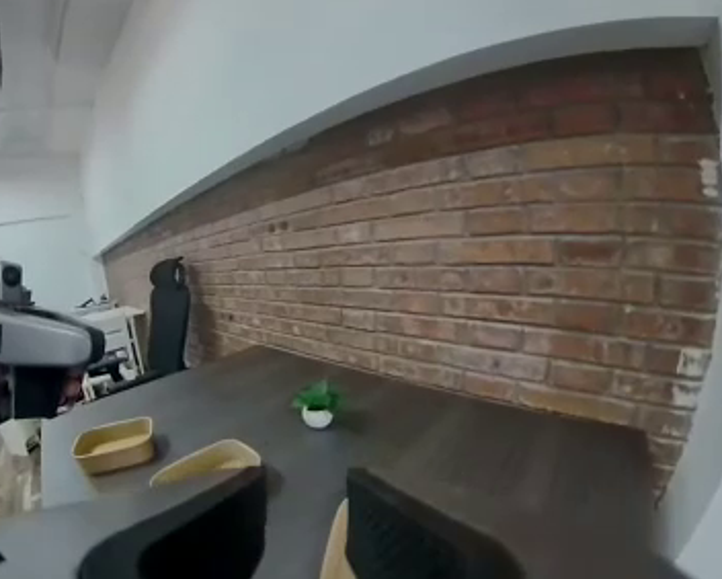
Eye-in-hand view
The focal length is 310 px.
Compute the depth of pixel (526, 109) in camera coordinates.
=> Roughly 0.535 m.
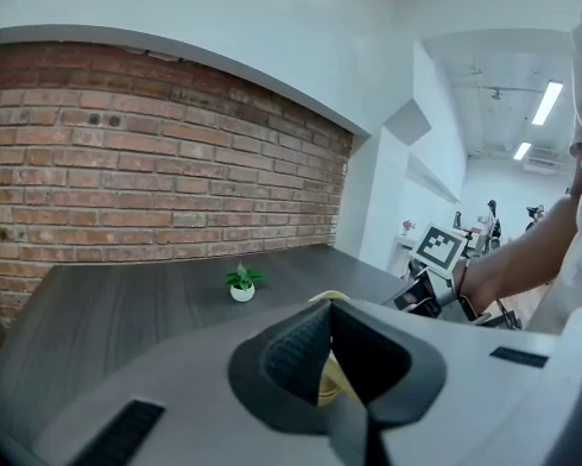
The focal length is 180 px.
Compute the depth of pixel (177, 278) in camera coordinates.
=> Roughly 0.530 m.
